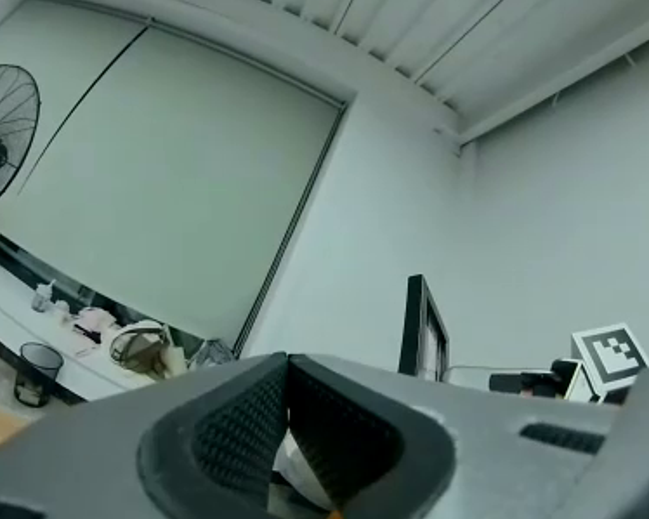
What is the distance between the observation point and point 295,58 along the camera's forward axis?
147.5 cm

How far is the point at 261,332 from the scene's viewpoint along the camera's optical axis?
1.325m

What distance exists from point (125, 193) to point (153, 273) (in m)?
0.522

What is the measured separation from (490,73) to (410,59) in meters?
0.563

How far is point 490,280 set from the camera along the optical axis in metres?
1.393

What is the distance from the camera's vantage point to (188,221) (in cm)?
141.0

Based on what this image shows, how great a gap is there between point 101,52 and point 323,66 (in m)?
1.676

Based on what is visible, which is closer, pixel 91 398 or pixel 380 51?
pixel 91 398

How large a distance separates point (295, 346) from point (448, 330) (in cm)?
89.2

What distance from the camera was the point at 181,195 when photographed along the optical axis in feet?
4.556

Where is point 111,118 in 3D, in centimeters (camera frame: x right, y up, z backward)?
(-135.4, 89.3, -119.5)

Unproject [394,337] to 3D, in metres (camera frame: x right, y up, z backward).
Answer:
(0.436, -0.482, -1.612)

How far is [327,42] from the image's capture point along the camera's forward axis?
1495 mm

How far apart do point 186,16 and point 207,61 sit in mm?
398

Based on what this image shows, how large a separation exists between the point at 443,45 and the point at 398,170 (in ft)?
2.960

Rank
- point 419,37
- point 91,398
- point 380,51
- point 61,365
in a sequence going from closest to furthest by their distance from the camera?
point 61,365, point 91,398, point 419,37, point 380,51

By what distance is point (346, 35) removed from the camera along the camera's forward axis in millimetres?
1502

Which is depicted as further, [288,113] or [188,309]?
[288,113]

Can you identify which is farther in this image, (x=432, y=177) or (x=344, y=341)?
(x=432, y=177)

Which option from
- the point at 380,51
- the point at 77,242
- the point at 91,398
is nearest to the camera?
the point at 91,398

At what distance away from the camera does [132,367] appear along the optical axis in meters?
1.082

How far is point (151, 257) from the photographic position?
4.358ft

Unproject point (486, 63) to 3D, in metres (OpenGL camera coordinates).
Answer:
(1.119, 1.227, -1.334)
